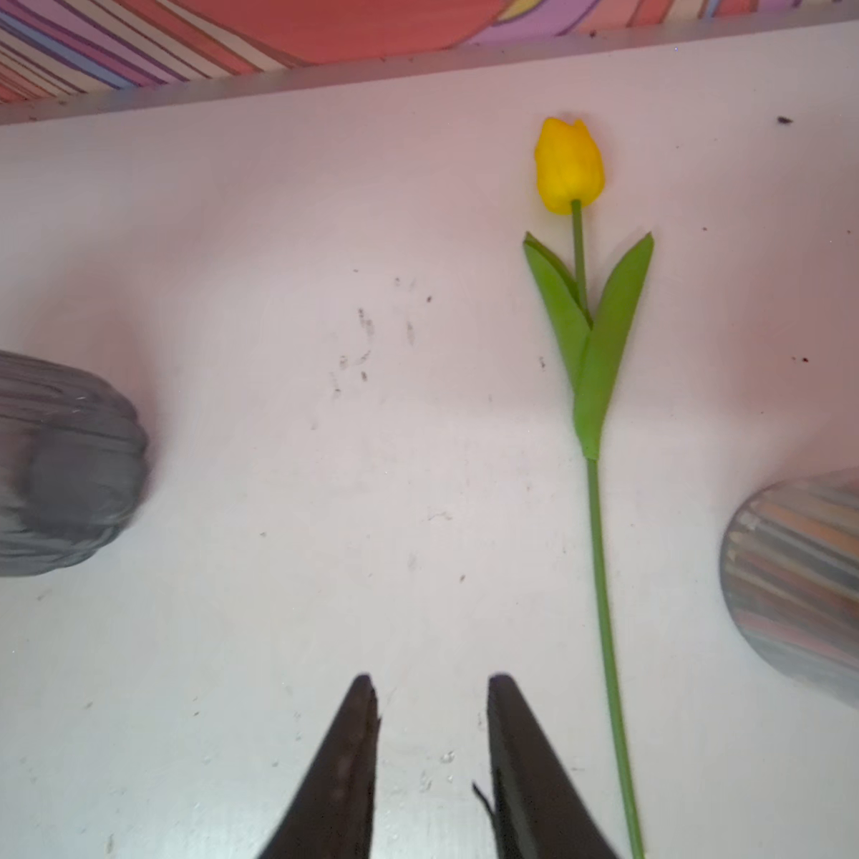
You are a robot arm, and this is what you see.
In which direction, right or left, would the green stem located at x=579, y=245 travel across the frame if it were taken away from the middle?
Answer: right
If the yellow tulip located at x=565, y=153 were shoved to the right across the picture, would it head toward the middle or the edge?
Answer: the edge
